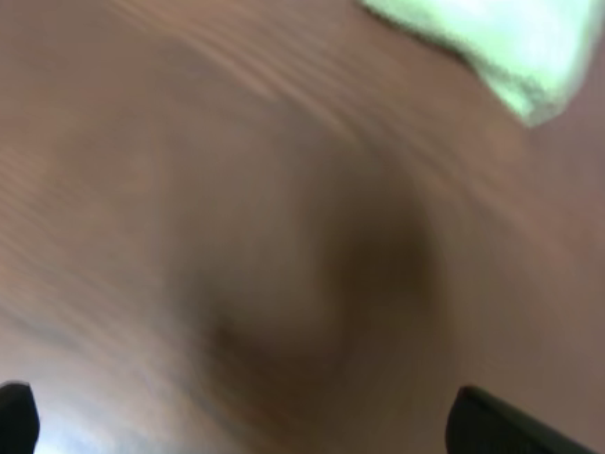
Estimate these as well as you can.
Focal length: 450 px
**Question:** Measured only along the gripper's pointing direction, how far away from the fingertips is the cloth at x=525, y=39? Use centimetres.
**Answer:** 27.2

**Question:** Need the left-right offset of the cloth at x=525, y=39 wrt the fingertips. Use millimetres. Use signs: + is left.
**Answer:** -200

